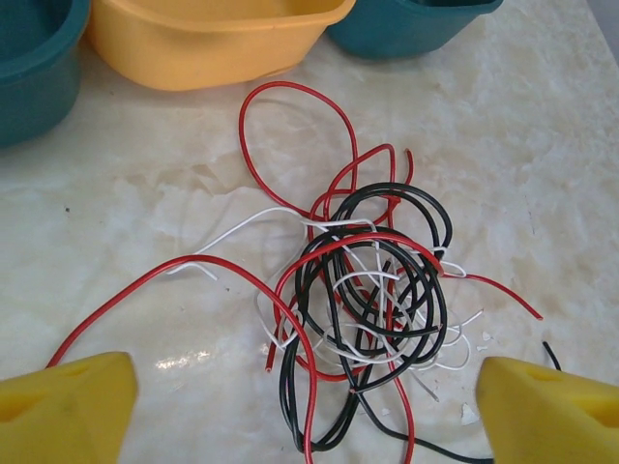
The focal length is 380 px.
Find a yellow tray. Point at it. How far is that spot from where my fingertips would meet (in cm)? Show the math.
Where the fingertips would meet: at (306, 374), depth ~ 9.4 cm
Yellow tray: at (214, 39), depth ~ 18.2 cm
Forward = object depth - fingertip depth = 18.2 - 9.4 = 8.8 cm
Right of the fingertips ~ -4.3 cm
Down from the fingertips ~ -12.8 cm
Total distance = sqrt(forward**2 + right**2 + down**2) = sqrt(8.8**2 + (-4.3)**2 + (-12.8)**2) = 16.1 cm
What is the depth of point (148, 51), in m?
0.182
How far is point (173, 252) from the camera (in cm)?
20.0
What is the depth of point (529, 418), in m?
0.074
